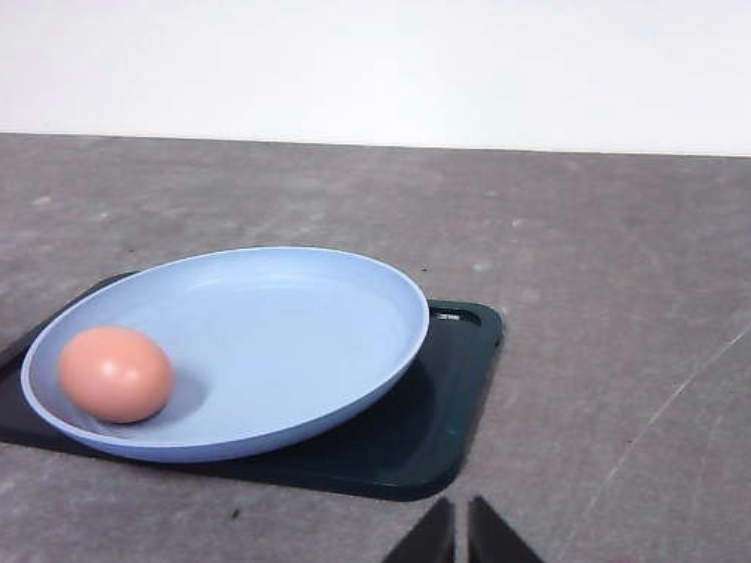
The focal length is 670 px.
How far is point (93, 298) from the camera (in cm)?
37.9
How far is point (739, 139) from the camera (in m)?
0.666
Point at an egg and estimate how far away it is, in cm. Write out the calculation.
Position in the image: (115, 373)
Opposite edges: (63, 347), (167, 399)
Size in the image = √((167 - 63)² + (399 - 347)²) = 116 px
Real size ≈ 5.2 cm
Depth = focal length × real size / size in the image = 670 × 5.2 / 116 = 30.0 cm
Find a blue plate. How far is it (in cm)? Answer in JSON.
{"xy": [285, 341], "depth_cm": 37.9}
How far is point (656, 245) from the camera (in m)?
0.503
